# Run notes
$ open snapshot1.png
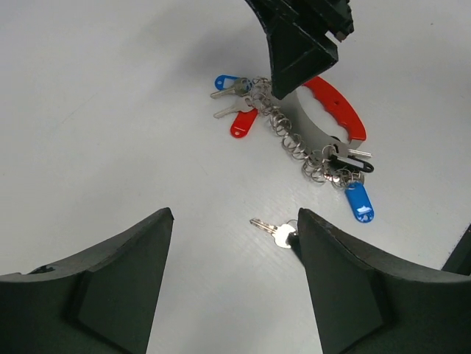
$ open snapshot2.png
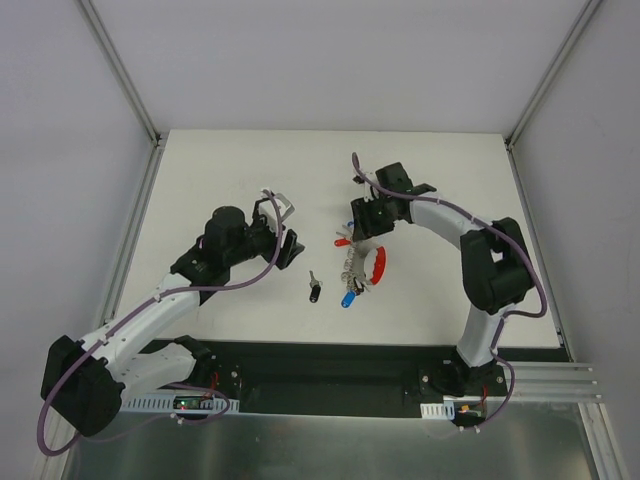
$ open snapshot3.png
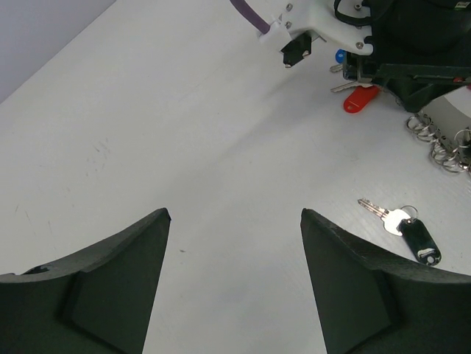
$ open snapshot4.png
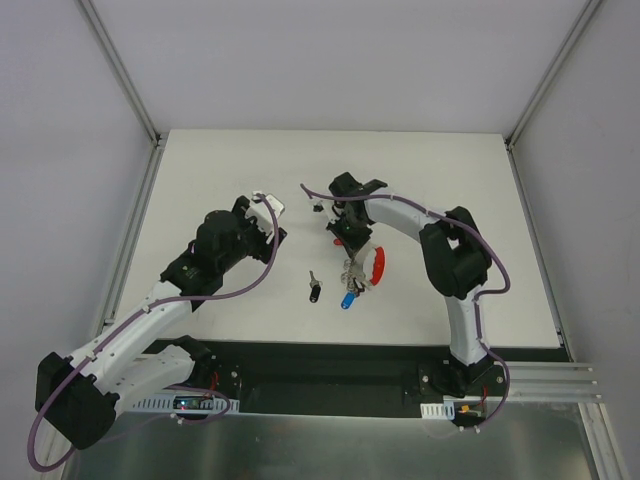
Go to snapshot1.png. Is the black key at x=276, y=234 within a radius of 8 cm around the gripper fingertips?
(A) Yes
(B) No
B
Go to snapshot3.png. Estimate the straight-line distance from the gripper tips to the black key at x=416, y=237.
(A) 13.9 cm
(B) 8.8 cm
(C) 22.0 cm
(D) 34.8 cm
C
